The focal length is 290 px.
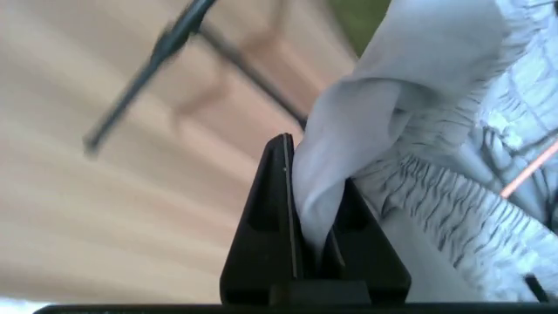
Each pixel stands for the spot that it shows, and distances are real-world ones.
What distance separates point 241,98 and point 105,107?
0.28 m

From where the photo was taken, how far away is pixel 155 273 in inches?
43.15

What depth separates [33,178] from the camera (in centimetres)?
67.9

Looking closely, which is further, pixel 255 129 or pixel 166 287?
pixel 166 287

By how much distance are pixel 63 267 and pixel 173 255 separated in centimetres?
35.7

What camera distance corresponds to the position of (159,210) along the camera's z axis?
2.759 ft

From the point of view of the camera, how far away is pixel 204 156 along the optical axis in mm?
735

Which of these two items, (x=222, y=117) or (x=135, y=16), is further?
(x=222, y=117)

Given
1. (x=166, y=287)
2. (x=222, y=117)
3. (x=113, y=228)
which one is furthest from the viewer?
(x=166, y=287)

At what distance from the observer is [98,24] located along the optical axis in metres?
0.48

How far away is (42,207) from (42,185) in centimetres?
9.0

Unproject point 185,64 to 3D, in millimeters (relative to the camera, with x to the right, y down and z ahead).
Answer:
(-181, -184, 565)

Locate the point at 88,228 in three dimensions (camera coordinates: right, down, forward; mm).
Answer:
(-563, 218, 843)

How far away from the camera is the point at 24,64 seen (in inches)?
19.51

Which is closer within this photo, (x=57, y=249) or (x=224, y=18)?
(x=224, y=18)

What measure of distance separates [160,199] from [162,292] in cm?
65.3

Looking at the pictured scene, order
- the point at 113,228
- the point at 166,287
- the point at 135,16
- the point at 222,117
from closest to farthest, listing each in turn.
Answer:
the point at 135,16
the point at 222,117
the point at 113,228
the point at 166,287

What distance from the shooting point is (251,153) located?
76.6cm

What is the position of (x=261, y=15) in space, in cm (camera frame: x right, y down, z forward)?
(-2.7, -27.1, 54.2)

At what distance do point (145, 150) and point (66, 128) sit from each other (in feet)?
0.54

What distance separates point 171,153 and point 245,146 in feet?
0.61

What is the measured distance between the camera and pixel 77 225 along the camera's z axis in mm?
824

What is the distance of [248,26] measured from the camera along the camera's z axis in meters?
0.56
